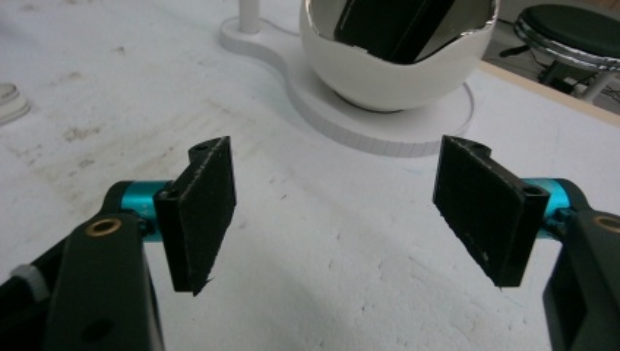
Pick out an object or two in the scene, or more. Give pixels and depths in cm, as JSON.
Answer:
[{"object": "bowl", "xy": [395, 72], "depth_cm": 19.3}]

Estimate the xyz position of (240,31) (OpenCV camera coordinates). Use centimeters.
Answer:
(-6.8, -14.2, 31.3)

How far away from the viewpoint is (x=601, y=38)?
792 mm

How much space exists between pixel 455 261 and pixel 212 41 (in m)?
0.29

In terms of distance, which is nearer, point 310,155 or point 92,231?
point 92,231

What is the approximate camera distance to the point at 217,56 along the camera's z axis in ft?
0.99

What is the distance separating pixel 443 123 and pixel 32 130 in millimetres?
297

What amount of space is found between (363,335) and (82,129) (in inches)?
8.79

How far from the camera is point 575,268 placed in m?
0.07

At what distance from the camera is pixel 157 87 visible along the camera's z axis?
0.26 m

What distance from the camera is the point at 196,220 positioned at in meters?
0.08

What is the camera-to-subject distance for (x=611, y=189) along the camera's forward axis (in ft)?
0.80

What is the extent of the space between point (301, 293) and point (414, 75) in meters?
0.14

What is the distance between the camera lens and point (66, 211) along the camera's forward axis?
176 millimetres

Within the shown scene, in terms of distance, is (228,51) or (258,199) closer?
(258,199)

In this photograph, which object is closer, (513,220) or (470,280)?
(513,220)

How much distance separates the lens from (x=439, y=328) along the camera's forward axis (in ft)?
0.52

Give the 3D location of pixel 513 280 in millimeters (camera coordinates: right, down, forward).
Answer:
(54, 28, 83)
